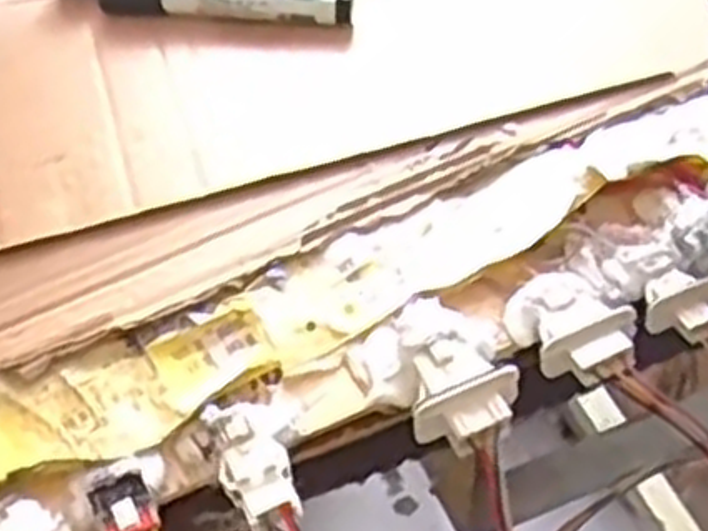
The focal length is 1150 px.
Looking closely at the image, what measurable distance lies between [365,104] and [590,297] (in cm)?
16.0

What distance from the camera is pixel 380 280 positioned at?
0.483 m

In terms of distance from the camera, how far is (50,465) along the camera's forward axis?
439mm

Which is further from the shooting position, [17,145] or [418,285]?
[17,145]

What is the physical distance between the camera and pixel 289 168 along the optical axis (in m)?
0.529

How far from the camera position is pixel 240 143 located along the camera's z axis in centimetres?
53.8

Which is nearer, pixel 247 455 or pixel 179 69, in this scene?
pixel 247 455

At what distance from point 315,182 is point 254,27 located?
10.9 cm

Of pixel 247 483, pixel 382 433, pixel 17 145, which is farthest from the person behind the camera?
pixel 17 145

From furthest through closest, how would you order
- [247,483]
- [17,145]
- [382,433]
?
[17,145] → [382,433] → [247,483]

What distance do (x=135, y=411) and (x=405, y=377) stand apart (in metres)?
0.107

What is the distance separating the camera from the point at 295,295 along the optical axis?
48.4 cm

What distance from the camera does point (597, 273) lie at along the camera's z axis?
0.483 metres

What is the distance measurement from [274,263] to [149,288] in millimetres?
54

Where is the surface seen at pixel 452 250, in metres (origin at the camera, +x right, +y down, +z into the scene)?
(0.042, -0.007, 0.494)

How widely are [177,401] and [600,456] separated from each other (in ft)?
0.954

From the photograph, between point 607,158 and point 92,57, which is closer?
point 607,158

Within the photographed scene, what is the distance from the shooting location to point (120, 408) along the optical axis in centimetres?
45.4

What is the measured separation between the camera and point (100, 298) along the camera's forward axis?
1.595 ft

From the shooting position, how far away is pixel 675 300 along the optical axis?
18.30 inches

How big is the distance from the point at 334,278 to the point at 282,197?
0.052 meters

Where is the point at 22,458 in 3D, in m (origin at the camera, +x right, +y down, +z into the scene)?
(-0.127, 0.074, 0.440)

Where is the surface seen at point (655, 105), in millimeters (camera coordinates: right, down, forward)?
(140, -74, 537)
